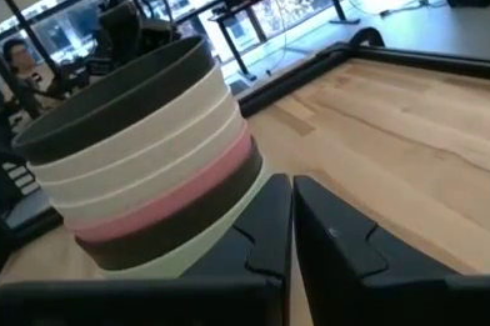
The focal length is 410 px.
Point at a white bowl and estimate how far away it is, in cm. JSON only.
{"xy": [184, 109], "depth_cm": 23.5}
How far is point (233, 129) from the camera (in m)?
0.27
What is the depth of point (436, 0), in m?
4.11
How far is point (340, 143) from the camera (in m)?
0.52
